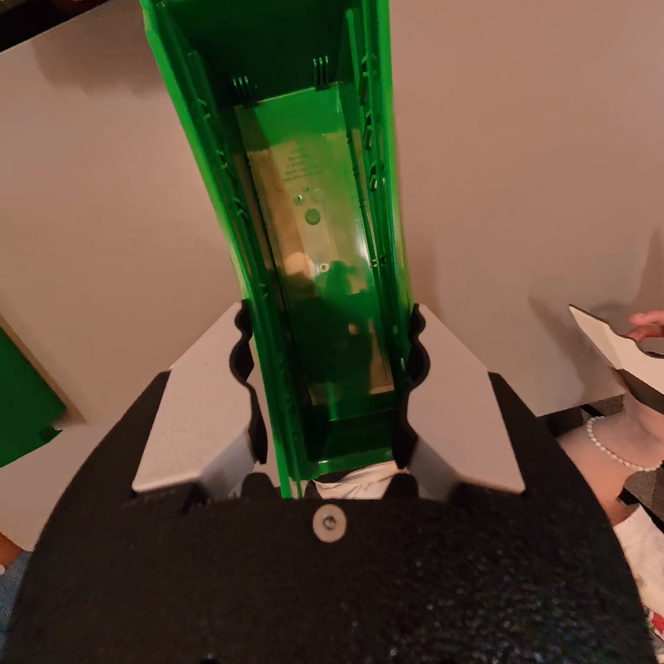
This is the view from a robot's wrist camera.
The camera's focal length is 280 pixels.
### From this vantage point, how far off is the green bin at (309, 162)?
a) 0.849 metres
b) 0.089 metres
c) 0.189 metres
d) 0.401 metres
c) 0.189 metres

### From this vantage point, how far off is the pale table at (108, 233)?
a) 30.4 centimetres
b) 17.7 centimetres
a) 30.4 centimetres

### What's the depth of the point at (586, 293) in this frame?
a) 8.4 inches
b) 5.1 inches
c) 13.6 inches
c) 13.6 inches

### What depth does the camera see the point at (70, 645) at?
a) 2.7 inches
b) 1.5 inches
b) 1.5 inches

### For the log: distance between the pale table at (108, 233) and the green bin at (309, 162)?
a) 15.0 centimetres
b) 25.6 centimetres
b) 25.6 centimetres

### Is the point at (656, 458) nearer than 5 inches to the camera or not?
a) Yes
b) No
b) No

